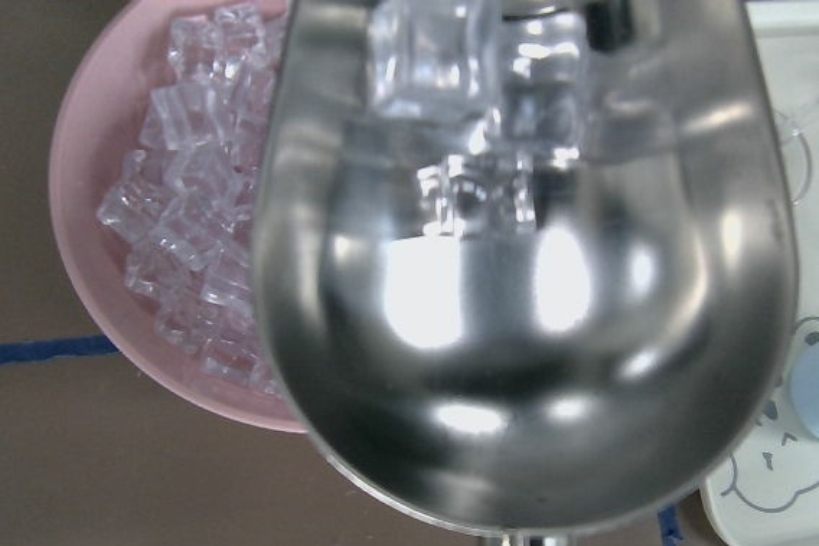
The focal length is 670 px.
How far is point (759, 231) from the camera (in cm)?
13.4
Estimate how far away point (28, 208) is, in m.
0.326
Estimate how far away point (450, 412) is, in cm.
13.4
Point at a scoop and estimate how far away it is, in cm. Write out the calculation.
Pixel: (527, 389)
Edge pixels: (267, 345), (786, 345)
Size in pixels = 786 - 267 = 519 px
Actual size ~ 9.8 cm
Depth = focal length * actual size / size in pixels = 670 * 9.8 / 519 = 12.7 cm
